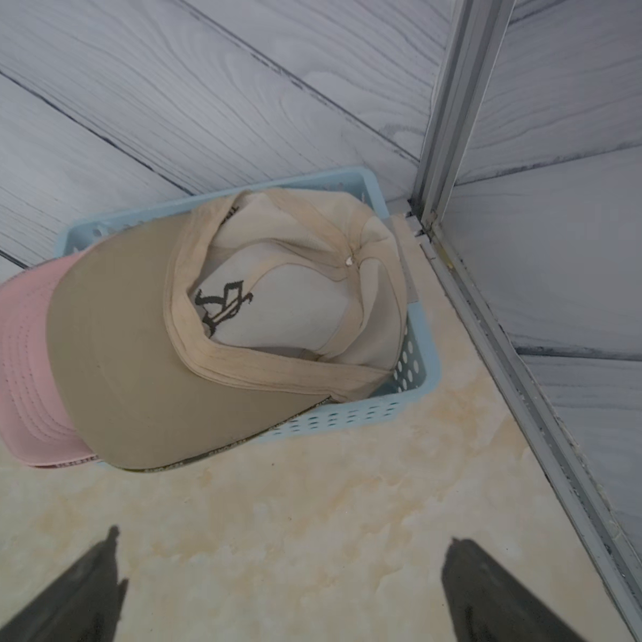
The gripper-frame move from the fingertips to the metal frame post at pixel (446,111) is fourteen centimetres to the right, twelve centimetres up and thirty-two centimetres forward.
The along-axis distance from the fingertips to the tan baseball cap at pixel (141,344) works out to sixteen centimetres.
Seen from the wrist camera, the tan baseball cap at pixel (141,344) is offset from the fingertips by ten centimetres to the left.
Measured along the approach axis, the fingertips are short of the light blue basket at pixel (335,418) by sixteen centimetres.
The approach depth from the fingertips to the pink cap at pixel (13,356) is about sixteen centimetres.
